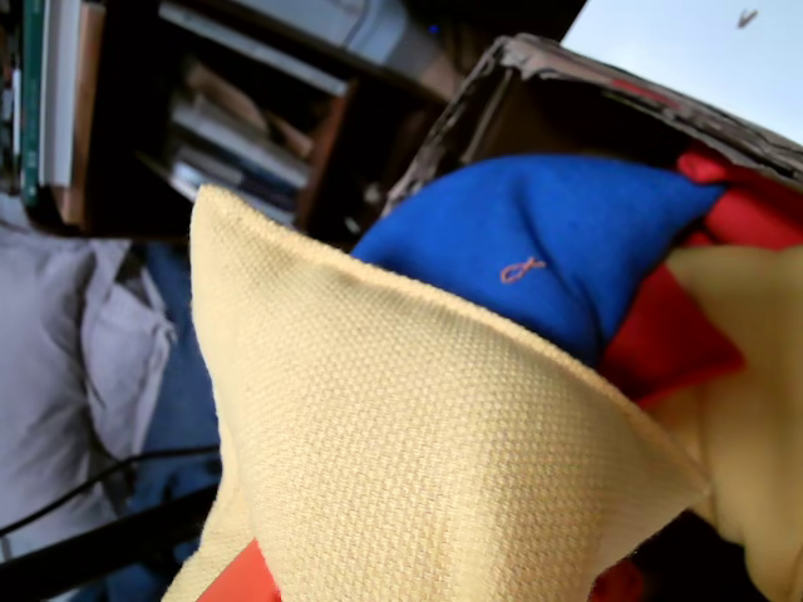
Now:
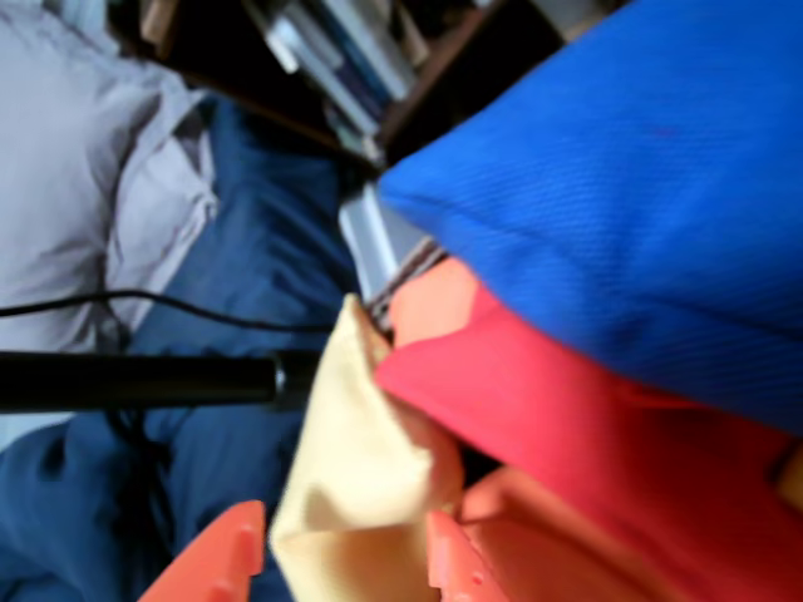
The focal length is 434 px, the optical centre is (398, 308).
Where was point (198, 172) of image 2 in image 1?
[149, 305]
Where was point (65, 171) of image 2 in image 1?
[29, 346]
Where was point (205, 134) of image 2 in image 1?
[144, 270]
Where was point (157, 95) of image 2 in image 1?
[91, 254]
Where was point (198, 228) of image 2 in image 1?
[165, 354]
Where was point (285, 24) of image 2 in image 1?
[182, 166]
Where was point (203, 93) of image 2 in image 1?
[131, 236]
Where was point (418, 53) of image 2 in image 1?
[303, 147]
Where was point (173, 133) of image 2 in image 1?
[116, 280]
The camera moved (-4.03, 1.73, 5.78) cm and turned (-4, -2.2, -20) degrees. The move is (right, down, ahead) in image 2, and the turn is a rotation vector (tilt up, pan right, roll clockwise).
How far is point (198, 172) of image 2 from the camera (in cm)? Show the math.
Same point in image 1: (149, 305)
Lens distortion: small
Without the rotation = (149, 305) rotated by (4, 2.2, 20) degrees = (189, 194)
Disparity in y = 194 − 172 = 22 px
Pixels from centre = 194 − 308 = -114 px
Depth = (focal length × move down − pixels from centre × move ahead) / disparity = (434 × 1.73 − (-114) × 5.78) / 22 = (750.82 − (-658.92)) / 22 = 1409.74 / 22 = 64.1 cm
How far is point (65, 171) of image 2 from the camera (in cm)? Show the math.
Same point in image 1: (29, 346)
Lens distortion: small
Without the rotation = (29, 346) rotated by (4, 2.2, 20) degrees = (68, 193)
Disparity in y = 193 − 171 = 22 px
Pixels from centre = 193 − 308 = -115 px
Depth = (focal length × move down − pixels from centre × move ahead) / disparity = (434 × 1.73 − (-115) × 5.78) / 22 = (750.82 − (-664.7)) / 22 = 1415.52 / 22 = 64.3 cm
